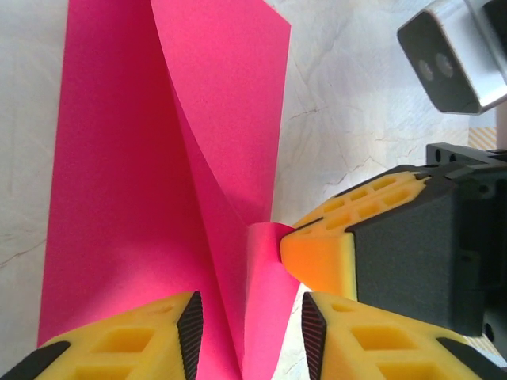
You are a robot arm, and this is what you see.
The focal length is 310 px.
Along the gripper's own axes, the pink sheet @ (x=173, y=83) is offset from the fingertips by 1.1 in left, 2.3 in up and 1.9 in forward.
